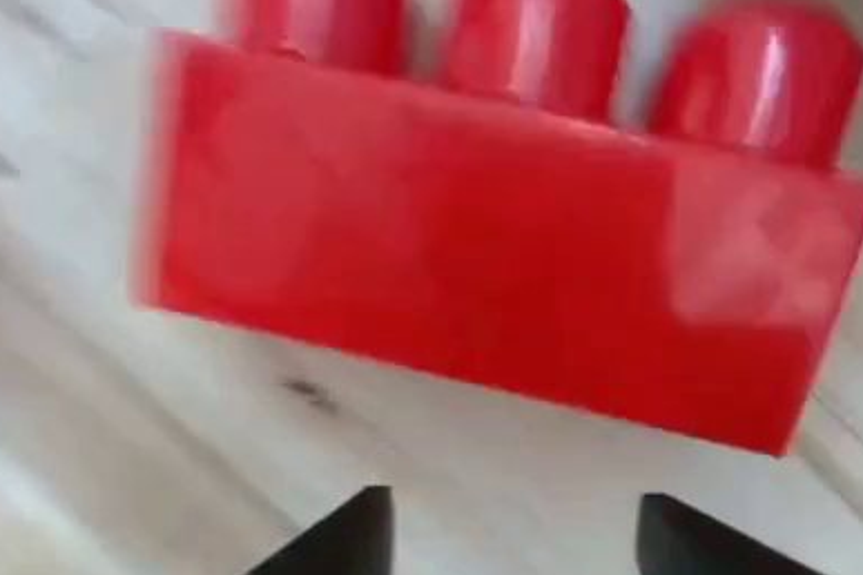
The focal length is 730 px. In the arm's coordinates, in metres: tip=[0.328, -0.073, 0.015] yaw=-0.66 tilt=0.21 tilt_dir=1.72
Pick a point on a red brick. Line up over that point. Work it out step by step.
Red brick: at (502, 203)
Spot straight below the gripper: (527, 462)
Offset right in the picture: about -0.002 m
Offset up in the picture: about 0.045 m
Picture right, in the arm's axes = (cos(yaw), sin(yaw)) = (cos(-0.66), sin(-0.66)) = (0.790, -0.613)
Picture up, in the arm's axes = (-sin(yaw), cos(yaw)) = (0.613, 0.790)
Move = offset right * picture right + offset up * picture up = -0.002 * (0.790, -0.613) + 0.045 * (0.613, 0.790) = (0.026, 0.037) m
Goal = tip + move = (0.328, -0.073) + (0.026, 0.037) = (0.354, -0.036) m
Length of the move = sqrt(0.026^2 + 0.037^2) = 0.045 m
Lined up before the move (within 0.02 m)? 0.045 >= 0.02, so no
